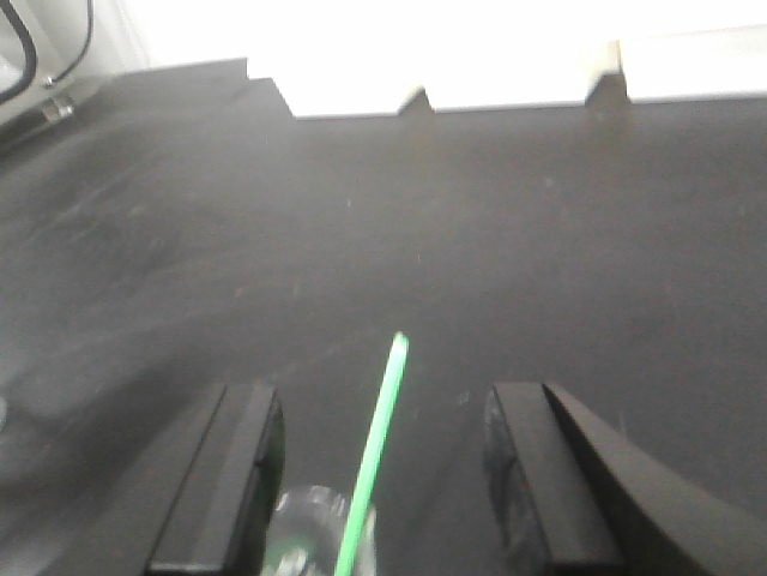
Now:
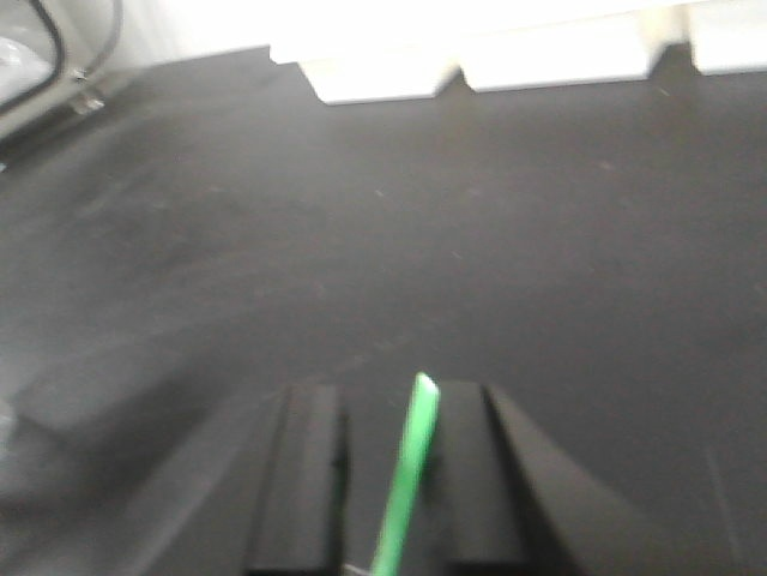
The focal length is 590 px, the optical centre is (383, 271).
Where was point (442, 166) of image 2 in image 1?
[406, 179]
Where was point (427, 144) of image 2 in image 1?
[392, 158]
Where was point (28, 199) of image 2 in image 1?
[1, 204]
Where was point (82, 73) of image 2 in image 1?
[52, 80]
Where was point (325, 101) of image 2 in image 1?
[296, 115]
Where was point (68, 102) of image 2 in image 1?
[39, 108]
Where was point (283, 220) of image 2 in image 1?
[258, 226]
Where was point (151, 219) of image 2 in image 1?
[129, 224]
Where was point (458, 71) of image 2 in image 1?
[421, 92]
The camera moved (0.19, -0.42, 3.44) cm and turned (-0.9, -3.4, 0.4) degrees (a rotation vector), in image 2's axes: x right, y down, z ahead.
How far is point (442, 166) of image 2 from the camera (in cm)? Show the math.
Same point in image 1: (406, 179)
Lens distortion: small
Corrected for the turn = (406, 179) rotated by (0.9, 3.4, -0.4) degrees = (441, 169)
Parallax in y = 169 - 166 = 3 px, too small to triangulate
Depth by eye: about 37.6 cm
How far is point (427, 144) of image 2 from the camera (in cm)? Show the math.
Same point in image 1: (392, 158)
Lens distortion: small
Corrected for the turn = (392, 158) rotated by (0.9, 3.4, -0.4) degrees = (426, 148)
Parallax in y = 148 - 144 = 4 px, too small to triangulate
Depth by eye: about 40.8 cm
